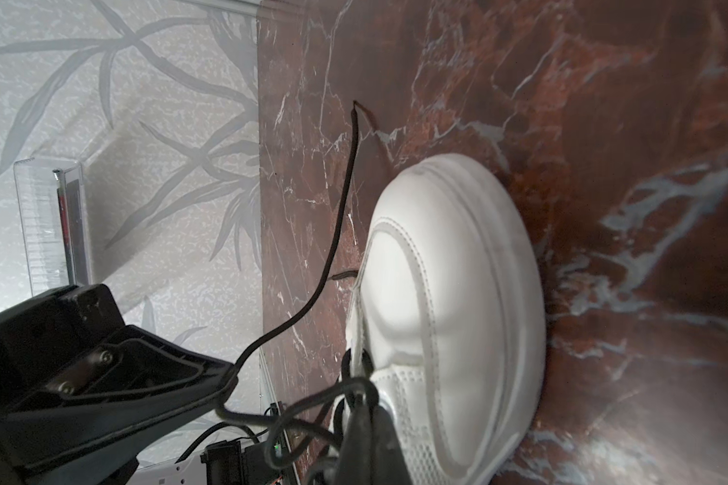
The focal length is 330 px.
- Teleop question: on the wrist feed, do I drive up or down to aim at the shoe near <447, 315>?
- Looks like up.
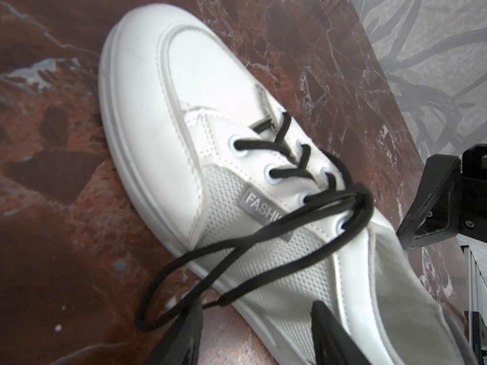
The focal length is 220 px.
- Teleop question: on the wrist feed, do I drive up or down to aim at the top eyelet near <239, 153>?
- Looks like up.
